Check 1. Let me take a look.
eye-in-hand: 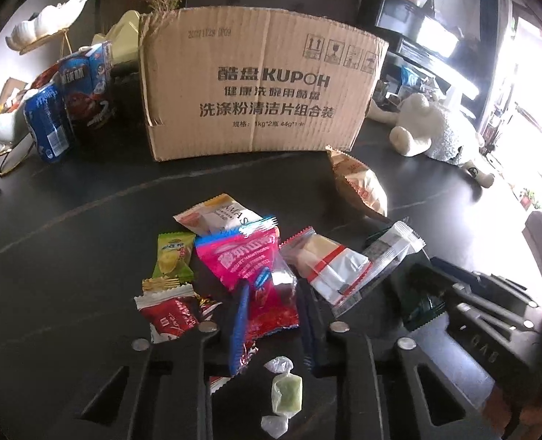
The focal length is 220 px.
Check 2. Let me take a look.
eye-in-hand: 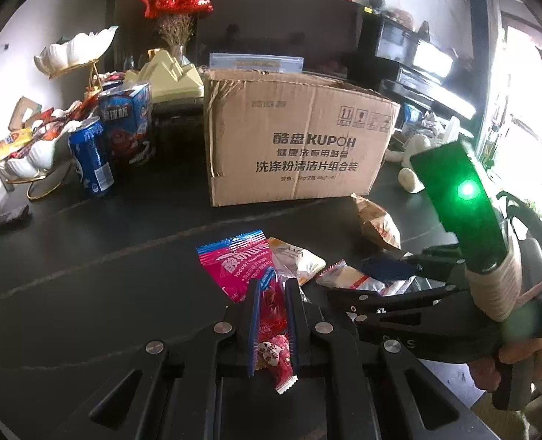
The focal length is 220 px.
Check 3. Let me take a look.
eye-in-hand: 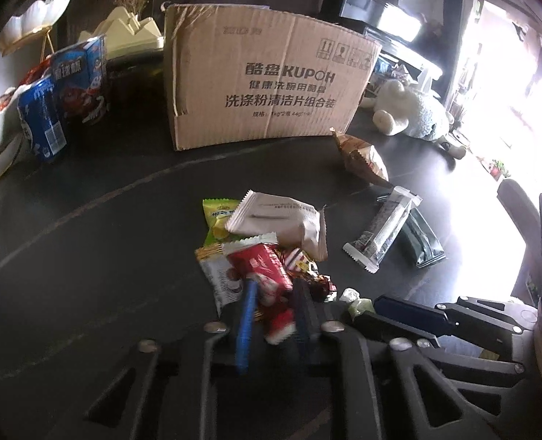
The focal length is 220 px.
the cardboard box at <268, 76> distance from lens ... 18.1 centimetres
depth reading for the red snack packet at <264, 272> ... 11.8 centimetres
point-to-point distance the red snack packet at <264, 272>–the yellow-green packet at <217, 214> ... 6.5 centimetres
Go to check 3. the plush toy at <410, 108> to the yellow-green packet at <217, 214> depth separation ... 17.7 centimetres
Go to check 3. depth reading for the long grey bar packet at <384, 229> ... 16.9 centimetres
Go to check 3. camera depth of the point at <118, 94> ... 24.0 centimetres
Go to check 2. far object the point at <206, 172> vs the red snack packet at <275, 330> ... the point at <206, 172>
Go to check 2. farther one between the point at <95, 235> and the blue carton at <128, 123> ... the blue carton at <128, 123>
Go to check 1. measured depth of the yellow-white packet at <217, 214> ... 15.1 centimetres
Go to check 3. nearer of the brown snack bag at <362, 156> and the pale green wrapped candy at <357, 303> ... the pale green wrapped candy
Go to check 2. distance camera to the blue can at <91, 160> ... 22.6 centimetres
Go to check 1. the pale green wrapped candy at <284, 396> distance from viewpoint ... 9.4 centimetres
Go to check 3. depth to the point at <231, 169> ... 20.9 centimetres
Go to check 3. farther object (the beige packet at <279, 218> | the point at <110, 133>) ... the point at <110, 133>
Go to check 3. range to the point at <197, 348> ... 6.4 centimetres
